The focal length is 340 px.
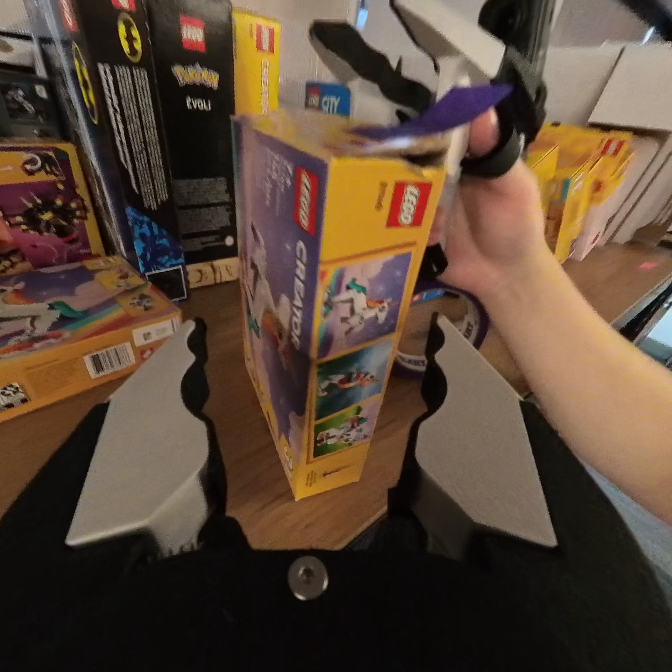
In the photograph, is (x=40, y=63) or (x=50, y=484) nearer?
(x=50, y=484)

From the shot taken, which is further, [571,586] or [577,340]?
[577,340]

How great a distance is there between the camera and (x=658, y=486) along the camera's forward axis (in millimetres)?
254

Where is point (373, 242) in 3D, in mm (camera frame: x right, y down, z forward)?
(12, -32, 119)

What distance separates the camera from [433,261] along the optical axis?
0.782 feet

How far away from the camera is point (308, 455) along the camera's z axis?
178 mm

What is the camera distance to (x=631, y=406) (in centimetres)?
25.0

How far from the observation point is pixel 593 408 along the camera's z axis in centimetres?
25.7

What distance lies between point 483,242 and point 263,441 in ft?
0.685

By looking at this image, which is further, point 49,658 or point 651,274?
point 651,274

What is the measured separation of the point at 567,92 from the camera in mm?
521

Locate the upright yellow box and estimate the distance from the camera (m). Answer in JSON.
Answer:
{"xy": [350, 290], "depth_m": 0.127}

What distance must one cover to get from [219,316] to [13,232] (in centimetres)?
21.6

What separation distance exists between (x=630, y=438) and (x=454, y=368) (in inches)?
9.52

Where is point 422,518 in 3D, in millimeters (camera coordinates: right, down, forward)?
(18, 39, 72)

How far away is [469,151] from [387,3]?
0.629 m

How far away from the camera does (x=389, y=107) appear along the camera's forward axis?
207mm

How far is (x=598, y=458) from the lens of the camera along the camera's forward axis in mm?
268
